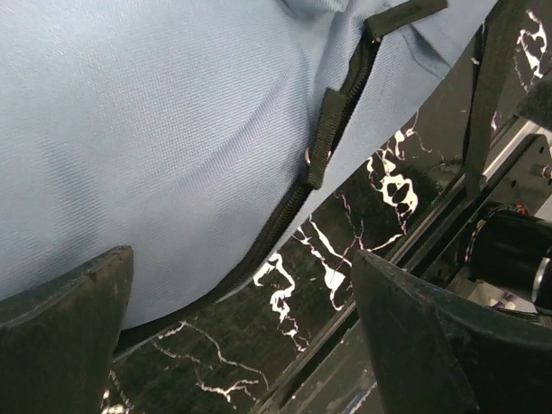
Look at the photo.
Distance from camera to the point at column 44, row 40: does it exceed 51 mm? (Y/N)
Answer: Y
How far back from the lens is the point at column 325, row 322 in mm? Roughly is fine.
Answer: 278 mm
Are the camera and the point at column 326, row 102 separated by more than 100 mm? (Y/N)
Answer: Y
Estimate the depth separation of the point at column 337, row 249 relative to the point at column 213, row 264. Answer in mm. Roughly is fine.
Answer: 90 mm
